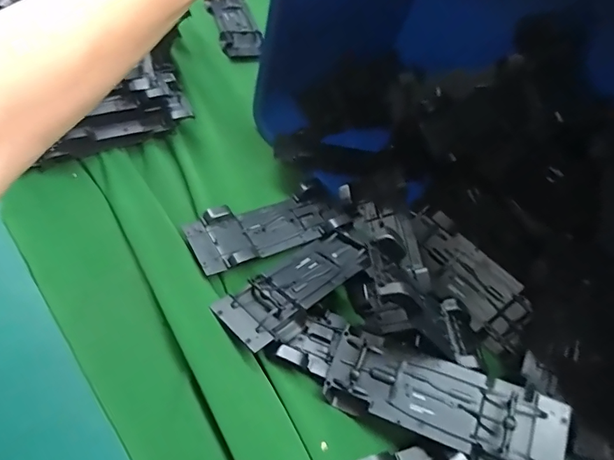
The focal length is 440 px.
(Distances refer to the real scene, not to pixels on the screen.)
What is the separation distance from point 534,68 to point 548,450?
42.6 centimetres

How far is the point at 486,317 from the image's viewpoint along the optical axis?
49.3 cm

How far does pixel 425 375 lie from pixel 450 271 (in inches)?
5.20

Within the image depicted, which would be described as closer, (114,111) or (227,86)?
(114,111)

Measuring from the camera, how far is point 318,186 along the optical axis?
55.7cm

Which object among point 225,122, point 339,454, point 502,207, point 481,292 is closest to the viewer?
point 339,454

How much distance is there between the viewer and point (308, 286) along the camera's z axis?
45.6 centimetres

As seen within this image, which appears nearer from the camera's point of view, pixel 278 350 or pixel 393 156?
pixel 278 350

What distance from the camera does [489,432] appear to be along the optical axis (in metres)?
0.391

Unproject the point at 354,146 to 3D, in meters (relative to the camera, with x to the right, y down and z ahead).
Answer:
(0.065, -0.118, 0.625)

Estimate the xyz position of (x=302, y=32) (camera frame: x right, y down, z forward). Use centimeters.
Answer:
(-0.8, -28.9, 64.2)

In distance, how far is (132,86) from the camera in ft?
1.723

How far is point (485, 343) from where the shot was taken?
1.647 feet

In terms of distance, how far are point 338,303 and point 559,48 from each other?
40.0 cm

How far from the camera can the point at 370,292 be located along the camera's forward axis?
1.629ft

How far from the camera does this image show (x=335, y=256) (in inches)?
19.31

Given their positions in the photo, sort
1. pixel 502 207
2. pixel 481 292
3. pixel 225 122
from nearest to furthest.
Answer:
pixel 481 292 < pixel 502 207 < pixel 225 122

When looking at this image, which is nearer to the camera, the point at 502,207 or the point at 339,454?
the point at 339,454

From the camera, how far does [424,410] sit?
40.1 cm

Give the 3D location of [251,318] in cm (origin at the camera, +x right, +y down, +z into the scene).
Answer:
(-5.4, 8.6, 42.4)

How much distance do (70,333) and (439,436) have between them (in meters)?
0.356

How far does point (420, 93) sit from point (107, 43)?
455 millimetres

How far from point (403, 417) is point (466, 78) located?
426 mm
